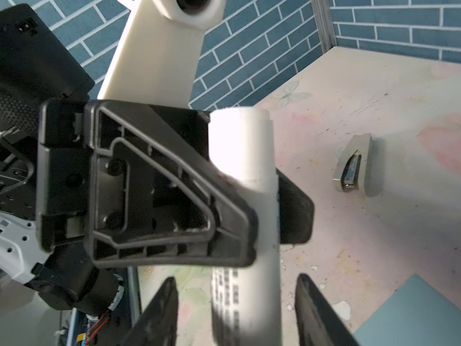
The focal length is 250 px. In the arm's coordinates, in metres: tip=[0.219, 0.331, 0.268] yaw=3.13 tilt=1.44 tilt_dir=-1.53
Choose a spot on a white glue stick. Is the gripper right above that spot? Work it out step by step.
White glue stick: at (245, 289)
Going straight down, the gripper lands at: (230, 288)
Gap right in the picture ≈ 0.012 m
Gap up in the picture ≈ -0.010 m
Picture right, in the arm's axes = (cos(yaw), sin(yaw)) = (cos(3.13), sin(3.13)) = (-1.000, 0.012)
Picture up, in the arm's axes = (-sin(yaw), cos(yaw)) = (-0.012, -1.000)
Move = gap right × picture right + gap up × picture up = 0.012 × (-1.000, 0.012) + (-0.010) × (-0.012, -1.000) = (-0.012, 0.010) m
Target = tip + move = (0.219, 0.331) + (-0.012, 0.010) = (0.207, 0.341) m
Distance to move = √((-0.012)² + 0.010²) = 0.016 m
Lined up (within 0.02 m)? 0.016 < 0.02, so yes
